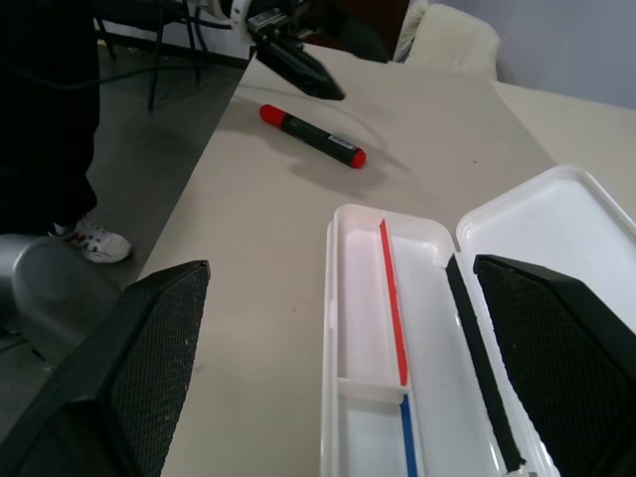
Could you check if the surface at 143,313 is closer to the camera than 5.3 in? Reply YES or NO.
YES
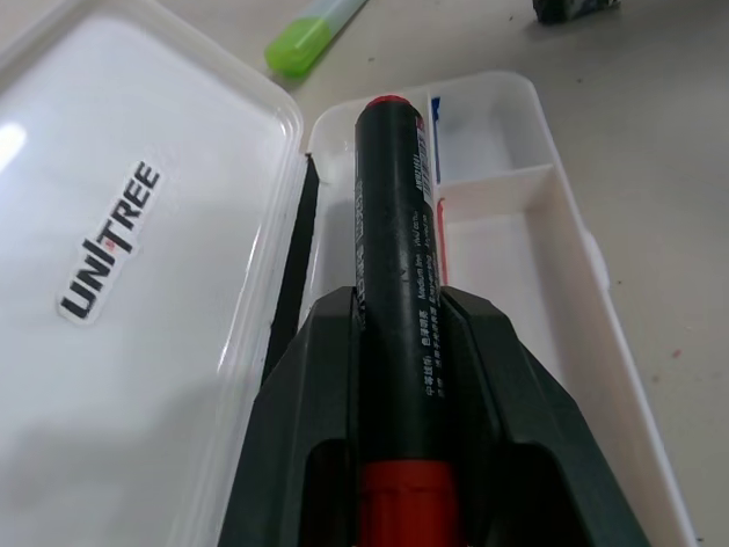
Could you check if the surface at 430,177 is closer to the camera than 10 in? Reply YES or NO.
YES
